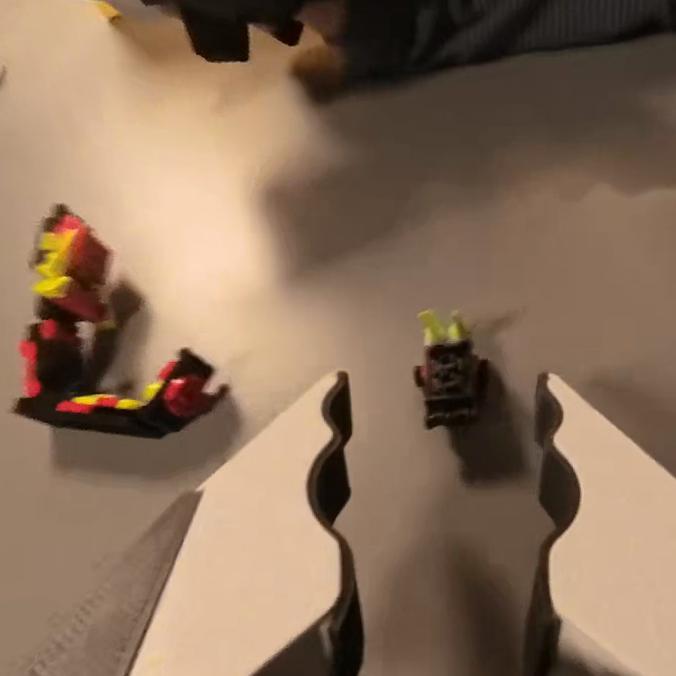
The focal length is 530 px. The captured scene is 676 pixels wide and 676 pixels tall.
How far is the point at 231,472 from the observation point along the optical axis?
0.329 feet

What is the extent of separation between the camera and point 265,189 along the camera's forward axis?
0.913 ft

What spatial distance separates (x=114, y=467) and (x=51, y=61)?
1.027 feet

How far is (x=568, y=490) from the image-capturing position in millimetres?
89

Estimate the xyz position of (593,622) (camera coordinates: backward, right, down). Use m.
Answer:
(-0.059, 0.033, 0.038)

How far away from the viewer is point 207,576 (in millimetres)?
77

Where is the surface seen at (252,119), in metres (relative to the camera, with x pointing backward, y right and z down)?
(-0.316, -0.038, -0.108)

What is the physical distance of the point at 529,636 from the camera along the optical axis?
4.93 inches

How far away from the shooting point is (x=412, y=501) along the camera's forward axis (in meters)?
0.161

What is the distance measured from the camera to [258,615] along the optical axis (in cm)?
6.9

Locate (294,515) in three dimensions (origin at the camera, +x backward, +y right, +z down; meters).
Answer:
(-0.087, -0.007, 0.030)

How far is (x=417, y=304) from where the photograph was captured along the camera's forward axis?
20.9 centimetres

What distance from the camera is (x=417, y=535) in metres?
0.154
